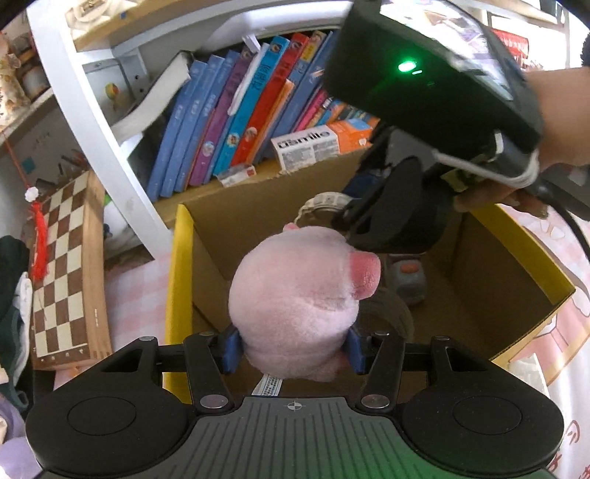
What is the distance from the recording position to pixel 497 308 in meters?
0.176

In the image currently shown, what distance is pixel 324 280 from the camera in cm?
10.7

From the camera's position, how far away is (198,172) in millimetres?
391

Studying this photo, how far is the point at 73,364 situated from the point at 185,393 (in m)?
0.244

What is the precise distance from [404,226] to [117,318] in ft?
1.188

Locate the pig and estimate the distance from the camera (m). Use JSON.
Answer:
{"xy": [295, 291], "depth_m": 0.107}

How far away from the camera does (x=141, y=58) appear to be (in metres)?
0.377

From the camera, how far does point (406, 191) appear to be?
113mm

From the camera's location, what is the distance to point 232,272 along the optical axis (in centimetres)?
30.6

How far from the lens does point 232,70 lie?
311 millimetres

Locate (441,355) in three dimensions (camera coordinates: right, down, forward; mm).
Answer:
(48, 33, 77)

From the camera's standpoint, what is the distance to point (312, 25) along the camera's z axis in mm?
281

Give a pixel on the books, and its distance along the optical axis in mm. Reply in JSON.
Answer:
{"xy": [235, 111], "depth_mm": 345}

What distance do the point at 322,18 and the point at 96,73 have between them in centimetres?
33.7

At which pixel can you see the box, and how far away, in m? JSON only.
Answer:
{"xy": [516, 236], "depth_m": 0.141}

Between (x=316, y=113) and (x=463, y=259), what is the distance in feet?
0.974

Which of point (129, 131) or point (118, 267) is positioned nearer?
point (129, 131)

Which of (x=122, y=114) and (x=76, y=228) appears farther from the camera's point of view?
(x=122, y=114)

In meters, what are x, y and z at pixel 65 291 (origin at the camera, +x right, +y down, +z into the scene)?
(-0.284, 0.046, 0.250)

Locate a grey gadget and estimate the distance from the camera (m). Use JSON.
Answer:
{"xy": [407, 280], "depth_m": 0.224}

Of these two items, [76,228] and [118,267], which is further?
[118,267]

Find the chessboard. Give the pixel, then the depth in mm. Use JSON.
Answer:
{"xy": [64, 265], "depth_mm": 261}
